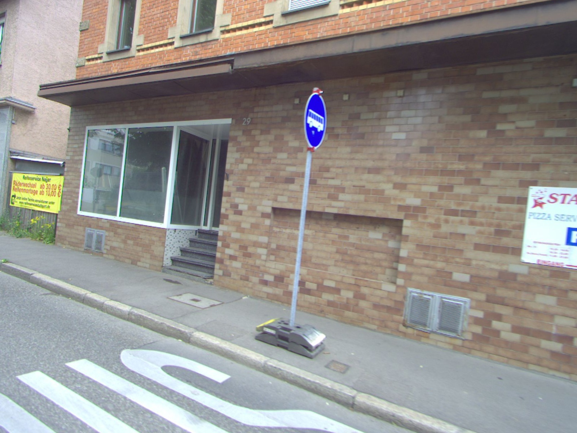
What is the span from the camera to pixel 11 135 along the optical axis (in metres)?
11.0

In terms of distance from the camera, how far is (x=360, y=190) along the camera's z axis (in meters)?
5.48

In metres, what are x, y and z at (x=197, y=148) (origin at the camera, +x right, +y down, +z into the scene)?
(-2.09, -1.48, 8.09)

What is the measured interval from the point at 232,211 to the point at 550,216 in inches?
186

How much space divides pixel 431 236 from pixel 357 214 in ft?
3.54

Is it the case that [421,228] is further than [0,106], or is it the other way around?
[0,106]

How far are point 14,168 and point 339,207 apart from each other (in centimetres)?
1126

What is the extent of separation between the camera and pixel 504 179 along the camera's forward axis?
4.64 m

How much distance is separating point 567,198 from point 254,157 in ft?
14.8

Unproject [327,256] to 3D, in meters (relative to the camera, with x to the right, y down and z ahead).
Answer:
(0.63, 0.63, 5.80)

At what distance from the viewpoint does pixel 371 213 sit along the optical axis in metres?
5.41

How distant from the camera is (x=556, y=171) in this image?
4412mm

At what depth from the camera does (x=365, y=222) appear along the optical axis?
219 inches

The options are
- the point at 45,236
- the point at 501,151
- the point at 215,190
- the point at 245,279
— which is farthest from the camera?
the point at 45,236

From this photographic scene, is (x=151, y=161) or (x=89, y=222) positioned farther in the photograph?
(x=151, y=161)

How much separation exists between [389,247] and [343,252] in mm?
710

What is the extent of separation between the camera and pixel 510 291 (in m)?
4.54

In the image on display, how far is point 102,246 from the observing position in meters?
8.30

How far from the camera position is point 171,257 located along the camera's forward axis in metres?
7.54

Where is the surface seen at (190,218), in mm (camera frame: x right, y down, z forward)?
(-2234, 42, 8052)

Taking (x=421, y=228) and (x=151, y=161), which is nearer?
(x=421, y=228)

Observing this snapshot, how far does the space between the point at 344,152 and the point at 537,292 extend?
307 centimetres

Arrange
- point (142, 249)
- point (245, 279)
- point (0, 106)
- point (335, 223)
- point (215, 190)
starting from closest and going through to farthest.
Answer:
point (335, 223), point (245, 279), point (142, 249), point (215, 190), point (0, 106)
